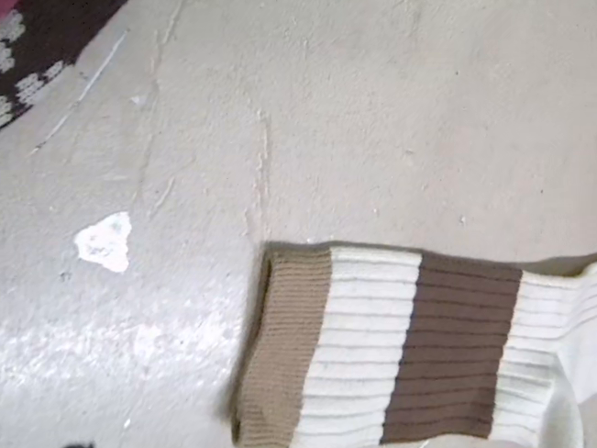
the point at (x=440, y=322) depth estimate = 263 mm
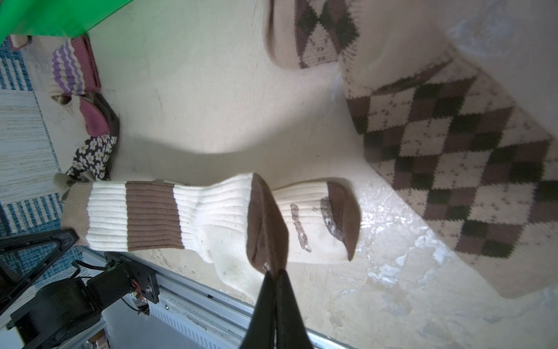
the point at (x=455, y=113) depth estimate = 116 mm
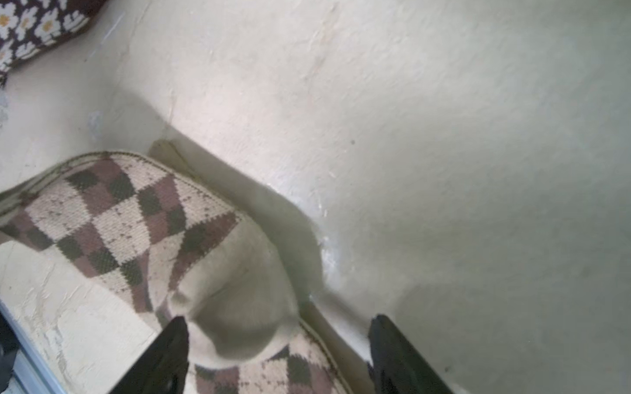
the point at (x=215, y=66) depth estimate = 121 mm
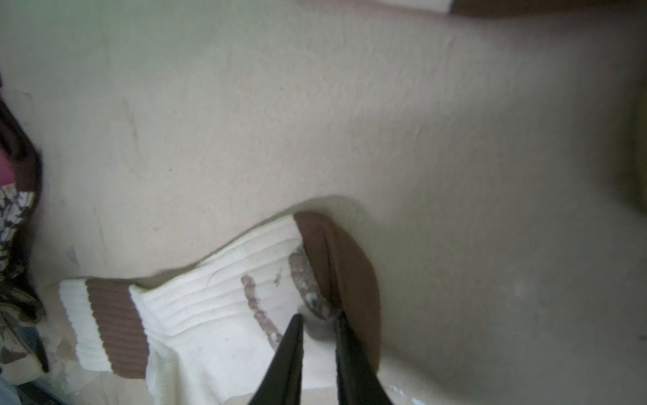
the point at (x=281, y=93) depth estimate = 90 mm
